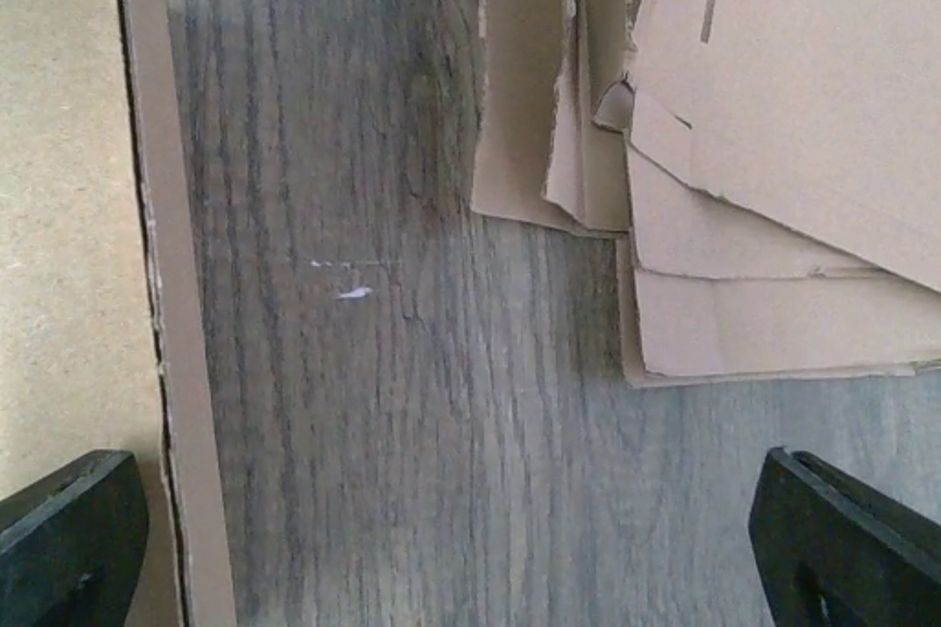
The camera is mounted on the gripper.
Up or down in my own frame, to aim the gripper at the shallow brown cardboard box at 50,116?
up

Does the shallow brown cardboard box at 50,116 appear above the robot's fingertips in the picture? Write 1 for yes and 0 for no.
1

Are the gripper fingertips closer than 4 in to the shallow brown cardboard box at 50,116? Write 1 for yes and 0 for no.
1

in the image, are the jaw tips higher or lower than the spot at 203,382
lower

